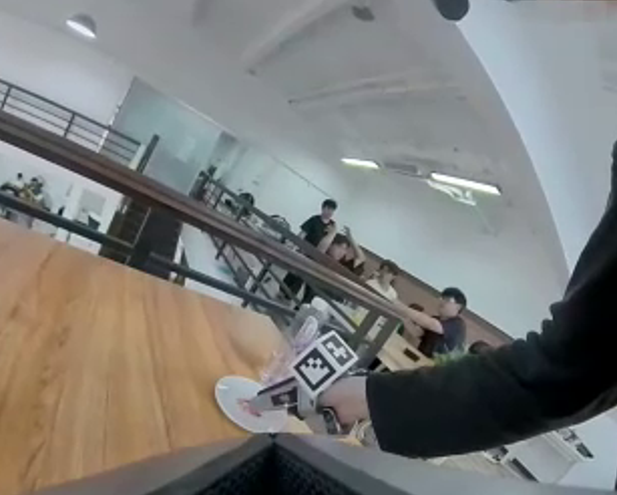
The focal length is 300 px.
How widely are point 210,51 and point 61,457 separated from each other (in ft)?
17.75

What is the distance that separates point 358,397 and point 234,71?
17.598ft

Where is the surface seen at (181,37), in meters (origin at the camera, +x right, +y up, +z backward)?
(-1.814, 3.263, -4.045)

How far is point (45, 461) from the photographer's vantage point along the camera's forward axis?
219 mm

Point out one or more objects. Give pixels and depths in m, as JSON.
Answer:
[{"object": "plate", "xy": [236, 407], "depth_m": 0.511}]

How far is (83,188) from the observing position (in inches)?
162.28

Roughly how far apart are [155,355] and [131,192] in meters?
0.40

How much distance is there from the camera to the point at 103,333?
492 millimetres

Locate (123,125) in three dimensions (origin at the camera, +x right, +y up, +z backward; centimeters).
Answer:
(-301.4, 213.4, -449.8)

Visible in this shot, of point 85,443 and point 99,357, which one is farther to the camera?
point 99,357

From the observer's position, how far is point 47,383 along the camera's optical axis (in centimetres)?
31.3

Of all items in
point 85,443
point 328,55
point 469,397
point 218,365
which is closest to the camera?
point 85,443

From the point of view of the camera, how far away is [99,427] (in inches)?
12.29

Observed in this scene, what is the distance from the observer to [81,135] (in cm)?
406.1

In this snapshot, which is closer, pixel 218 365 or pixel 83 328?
pixel 83 328

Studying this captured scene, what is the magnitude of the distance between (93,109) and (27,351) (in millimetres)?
5218

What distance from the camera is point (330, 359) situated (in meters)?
0.44

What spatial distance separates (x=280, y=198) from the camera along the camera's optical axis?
219.41 inches
